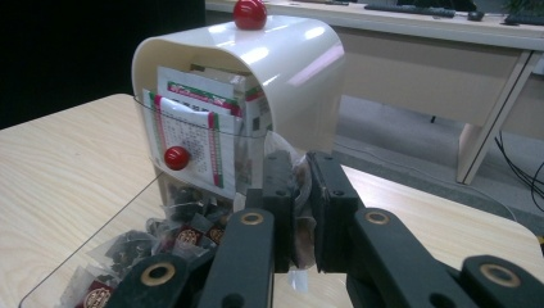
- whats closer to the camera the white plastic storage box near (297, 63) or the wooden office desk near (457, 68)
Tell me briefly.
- The white plastic storage box, I think.
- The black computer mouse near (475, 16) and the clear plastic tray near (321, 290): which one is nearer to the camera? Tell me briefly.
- It's the clear plastic tray.
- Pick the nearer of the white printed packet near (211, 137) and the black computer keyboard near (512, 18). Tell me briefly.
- That's the white printed packet.
